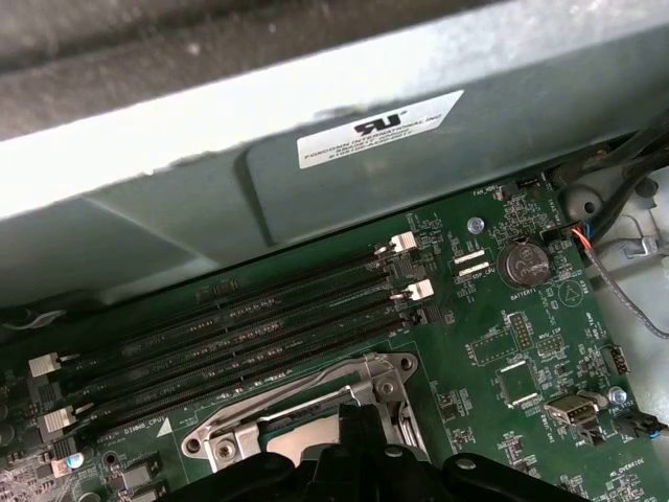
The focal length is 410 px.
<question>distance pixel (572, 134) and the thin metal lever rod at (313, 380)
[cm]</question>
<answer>~13.7cm</answer>
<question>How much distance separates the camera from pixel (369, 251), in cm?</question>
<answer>~18.0cm</answer>
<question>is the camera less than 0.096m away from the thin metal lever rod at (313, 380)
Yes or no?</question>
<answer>No</answer>
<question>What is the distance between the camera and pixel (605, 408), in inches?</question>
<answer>~7.3in</answer>
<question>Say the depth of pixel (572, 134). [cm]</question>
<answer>~14.8cm</answer>
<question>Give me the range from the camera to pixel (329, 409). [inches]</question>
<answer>~6.6in</answer>
